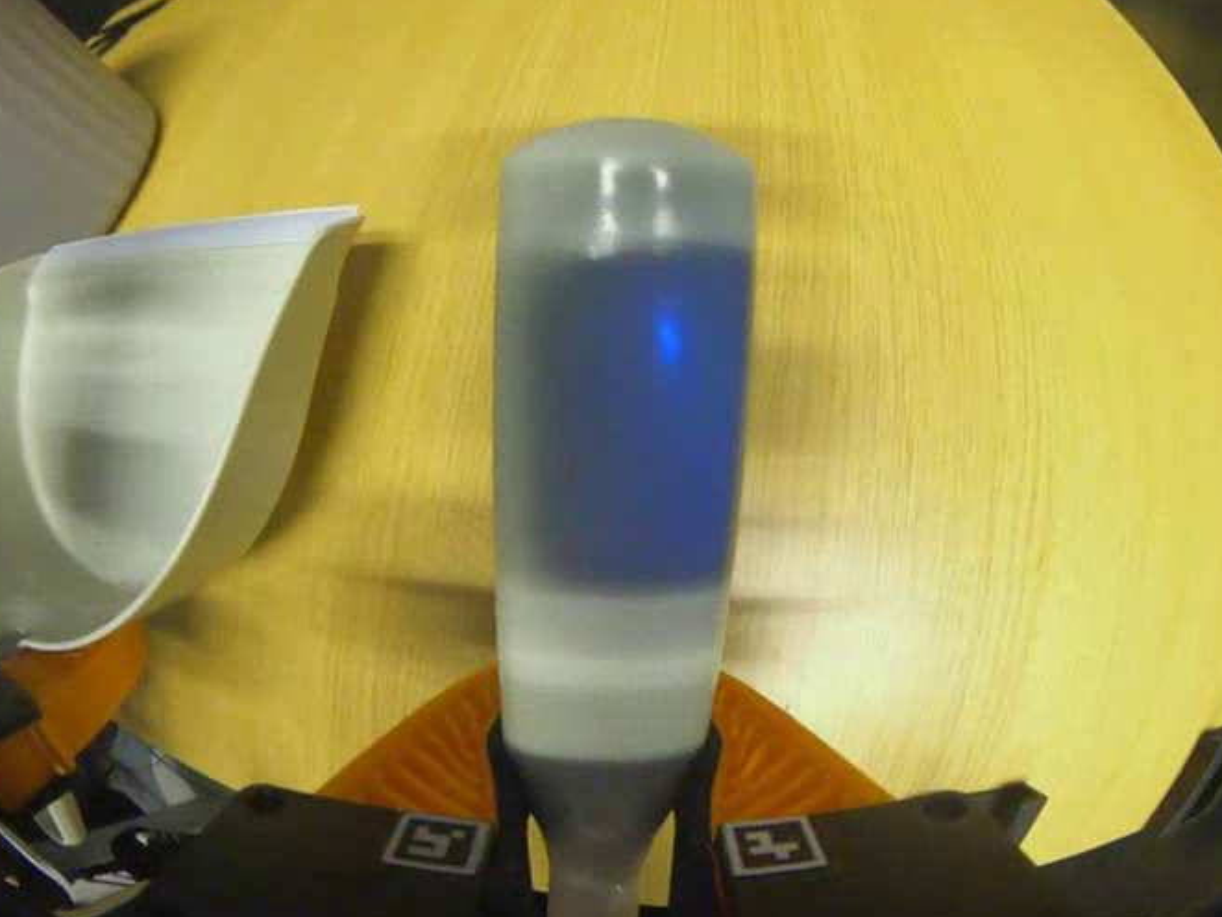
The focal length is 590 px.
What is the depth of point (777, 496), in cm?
16.6
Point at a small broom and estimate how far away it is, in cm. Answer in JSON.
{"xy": [622, 391], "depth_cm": 7.4}
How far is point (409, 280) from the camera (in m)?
0.188
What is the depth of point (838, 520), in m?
0.163
